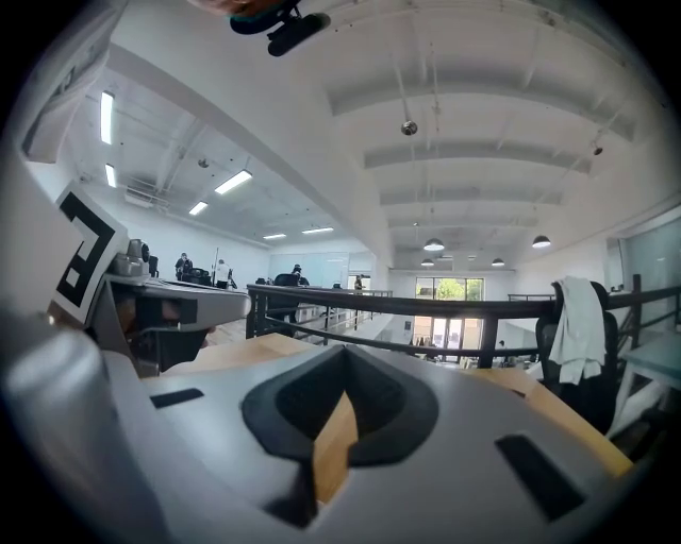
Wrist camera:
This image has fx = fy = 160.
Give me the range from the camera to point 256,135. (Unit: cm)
roughly 99.0cm

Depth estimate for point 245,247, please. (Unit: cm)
roughly 545.3cm

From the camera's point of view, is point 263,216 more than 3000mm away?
yes

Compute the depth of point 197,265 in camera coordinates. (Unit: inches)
roughly 165.8in

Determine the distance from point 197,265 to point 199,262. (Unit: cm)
roughly 10.0cm

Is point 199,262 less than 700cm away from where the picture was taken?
yes

